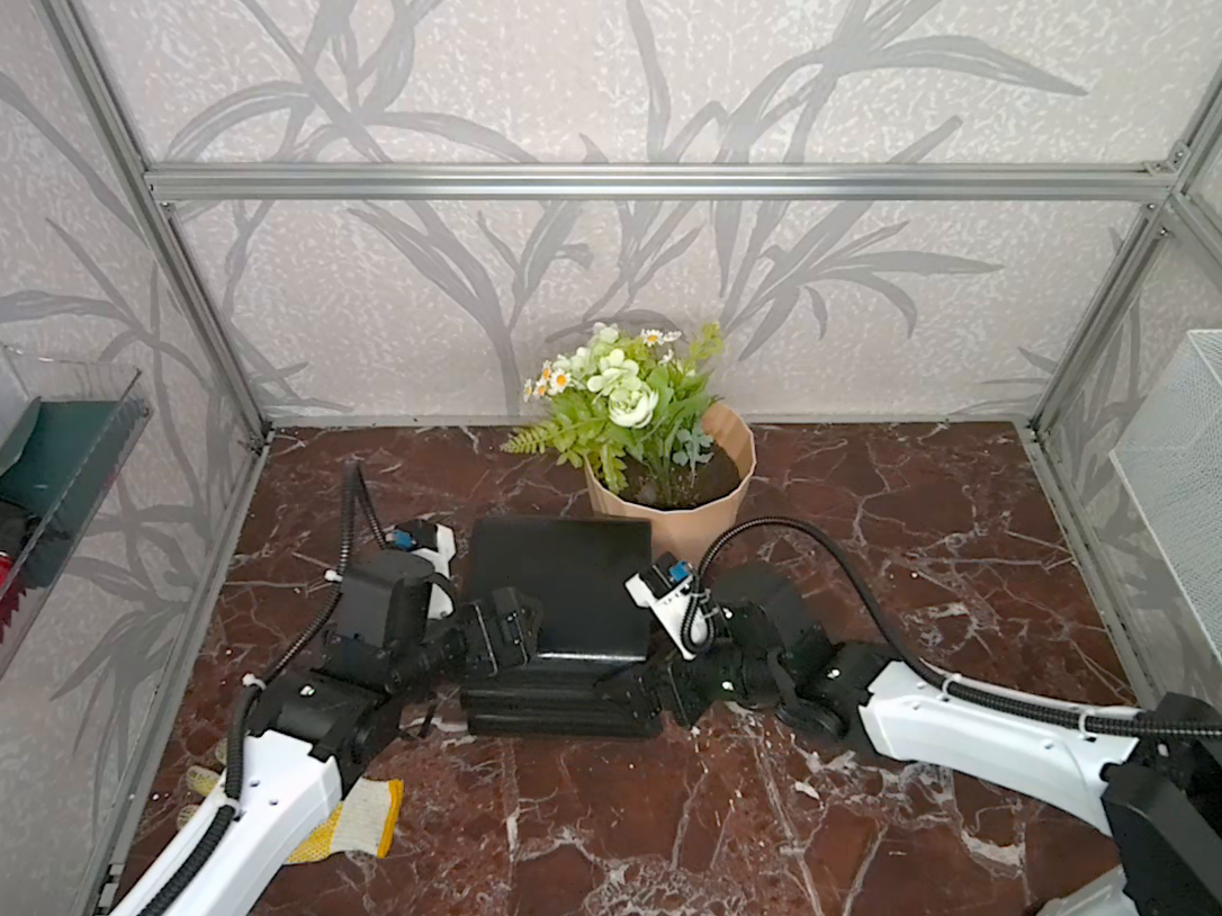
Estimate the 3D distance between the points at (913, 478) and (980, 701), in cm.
66.0
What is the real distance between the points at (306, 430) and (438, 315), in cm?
28.0
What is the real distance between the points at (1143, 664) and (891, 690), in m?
0.633
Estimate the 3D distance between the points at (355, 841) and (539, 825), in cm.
19.0
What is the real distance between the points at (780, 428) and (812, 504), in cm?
15.2
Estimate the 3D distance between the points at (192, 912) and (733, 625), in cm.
41.5
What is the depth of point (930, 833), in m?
0.858
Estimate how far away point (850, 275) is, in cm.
108.6
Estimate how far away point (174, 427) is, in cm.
107.1
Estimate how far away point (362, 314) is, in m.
1.129
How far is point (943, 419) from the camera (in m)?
1.259
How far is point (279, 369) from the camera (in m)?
1.191
